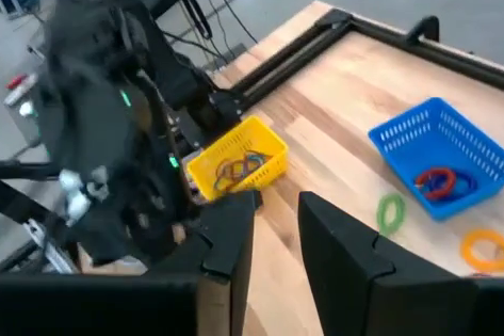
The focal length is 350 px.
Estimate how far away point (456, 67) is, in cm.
56.9
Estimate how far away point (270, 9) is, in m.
2.665
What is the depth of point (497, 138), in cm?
47.8
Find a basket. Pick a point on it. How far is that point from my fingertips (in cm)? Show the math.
Where the fingertips would meet: pixel (276, 204), depth ≈ 10.9 cm
Basket: pixel (428, 139), depth ≈ 51.3 cm
Ahead = object depth − fingertip depth = 51.3 − 10.9 = 40.4 cm
Right of the fingertips ≈ 26.6 cm
Down from the fingertips ≈ -2.7 cm
Total distance = √(ahead² + right² + down²) = √(40.4² + 26.6² + (-2.7)²) = 48.4 cm
